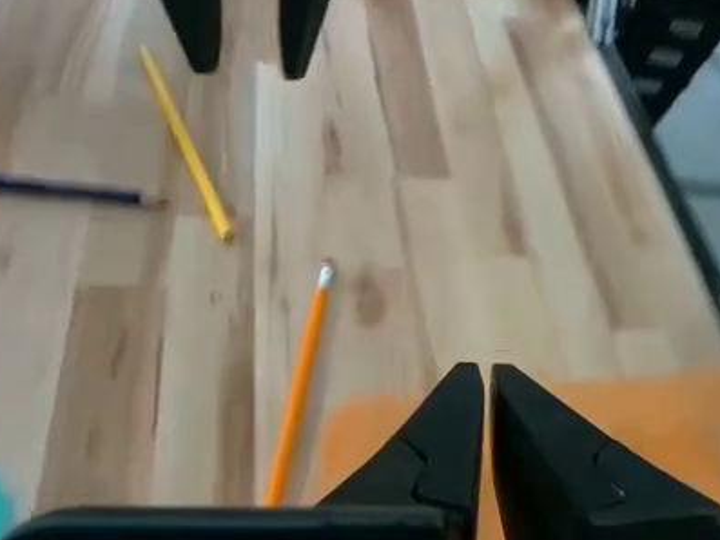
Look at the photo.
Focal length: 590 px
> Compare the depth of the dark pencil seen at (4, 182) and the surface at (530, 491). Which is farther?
the dark pencil seen at (4, 182)
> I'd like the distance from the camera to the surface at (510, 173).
0.430 m
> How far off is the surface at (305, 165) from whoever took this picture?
0.398 m
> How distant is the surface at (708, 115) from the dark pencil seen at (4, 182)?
2.385 m
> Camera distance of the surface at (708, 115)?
2.102 m
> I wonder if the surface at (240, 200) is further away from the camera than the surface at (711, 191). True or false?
false
